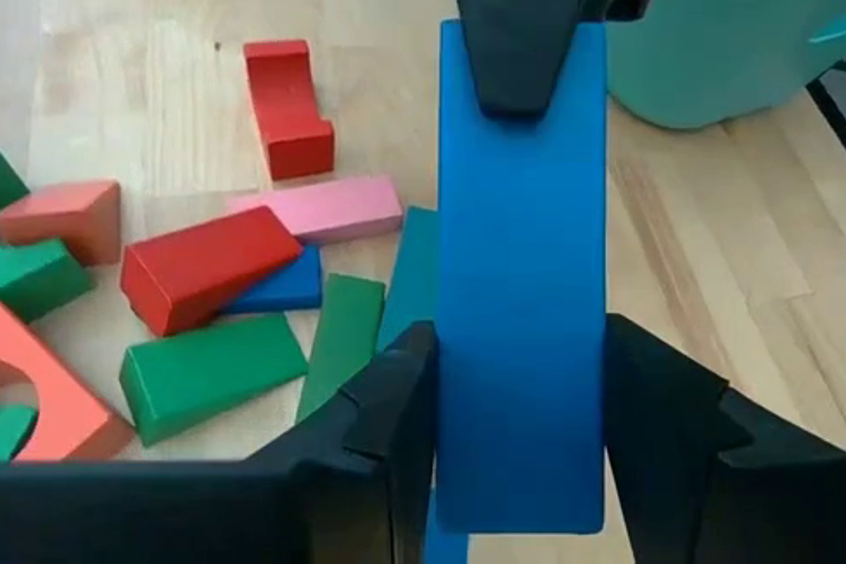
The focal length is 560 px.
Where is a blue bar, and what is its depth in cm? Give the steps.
Pixel: (519, 168)
Opposite edges: (440, 276), (604, 276)
Span in the image = 604 - 440 = 164 px
True span: about 2.8 cm
Depth = focal length * true span / span in the image = 560 * 2.8 / 164 = 9.6 cm
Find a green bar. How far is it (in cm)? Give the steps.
Pixel: (194, 372)
Opposite edges: (193, 332), (227, 408)
Span in the image = sqrt((227 - 193)^2 + (408 - 332)^2) = 83 px
True span: about 3.1 cm
Depth = focal length * true span / span in the image = 560 * 3.1 / 83 = 20.9 cm
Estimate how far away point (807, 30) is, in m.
0.253
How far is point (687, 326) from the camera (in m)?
0.281
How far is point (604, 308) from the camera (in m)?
0.097
